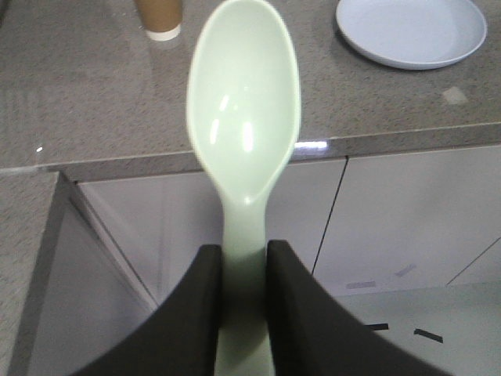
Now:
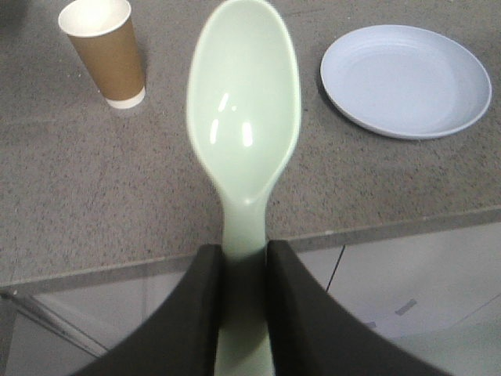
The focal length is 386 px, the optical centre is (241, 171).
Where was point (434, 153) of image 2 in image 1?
[432, 82]
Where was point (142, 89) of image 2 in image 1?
[178, 26]
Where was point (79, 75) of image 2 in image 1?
[123, 14]
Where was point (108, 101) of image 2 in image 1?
[148, 33]
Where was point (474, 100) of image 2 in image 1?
[470, 40]
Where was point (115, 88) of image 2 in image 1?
[155, 19]
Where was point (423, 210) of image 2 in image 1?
[416, 124]
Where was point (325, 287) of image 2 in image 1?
[329, 211]
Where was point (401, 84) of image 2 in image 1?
[408, 28]
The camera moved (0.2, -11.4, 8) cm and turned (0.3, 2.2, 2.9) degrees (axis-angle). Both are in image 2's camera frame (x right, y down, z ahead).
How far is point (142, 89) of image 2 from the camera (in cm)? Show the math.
In image 1: (178, 26)
Lens distortion: small
With the camera's turn undone = (178, 26) rotated by (-0.3, -2.2, -2.9) degrees = (156, 31)
Disparity in y = 31 - 89 = -58 px
Pixels from centre = 31 - 171 = -140 px
Depth = (focal length × move down - pixels from centre × move ahead) / disparity = (386 × (-11.4) - (-140) × 8) / (-58) = (-4400.4 - (-1120)) / (-58) = -3280.4 / (-58) = 56.6 cm
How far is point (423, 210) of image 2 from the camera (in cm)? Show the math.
In image 1: (416, 124)
Lens distortion: small
With the camera's turn undone = (416, 124) rotated by (-0.3, -2.2, -2.9) degrees = (396, 119)
Disparity in y = 119 - 210 = -91 px
Pixels from centre = 119 - 171 = -52 px
Depth = (focal length × move down - pixels from centre × move ahead) / disparity = (386 × (-11.4) - (-52) × 8) / (-91) = (-4400.4 - (-416)) / (-91) = -3984.4 / (-91) = 43.8 cm
